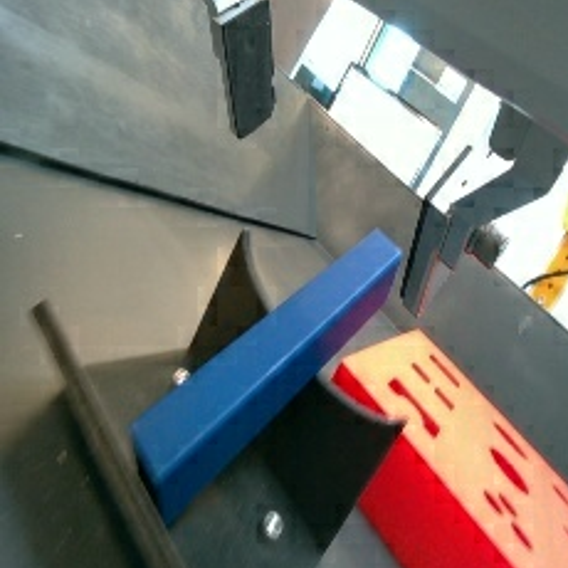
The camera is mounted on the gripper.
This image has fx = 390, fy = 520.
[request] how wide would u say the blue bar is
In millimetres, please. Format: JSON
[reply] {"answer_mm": 33}
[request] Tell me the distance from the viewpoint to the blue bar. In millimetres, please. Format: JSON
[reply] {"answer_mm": 133}
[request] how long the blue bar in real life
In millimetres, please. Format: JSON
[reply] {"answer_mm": 147}
